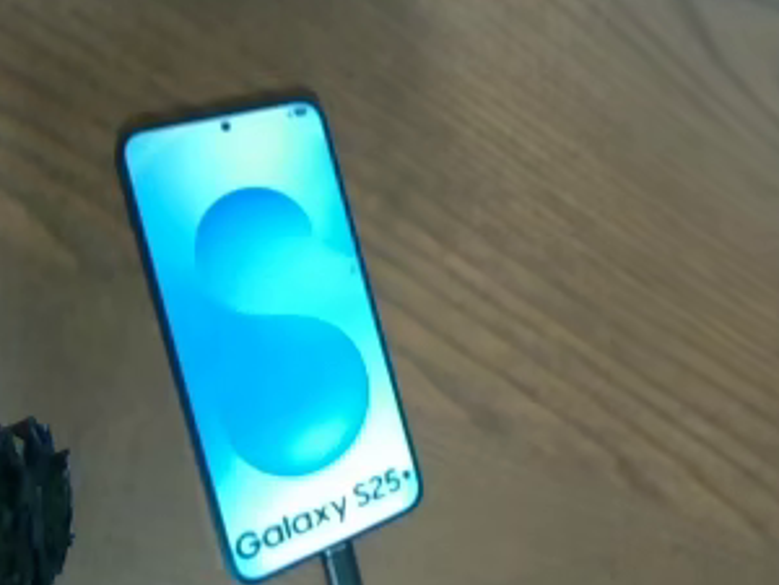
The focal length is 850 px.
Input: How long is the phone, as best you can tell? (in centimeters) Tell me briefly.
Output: Roughly 15.8cm.
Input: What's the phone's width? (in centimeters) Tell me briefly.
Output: Just about 7.3cm.
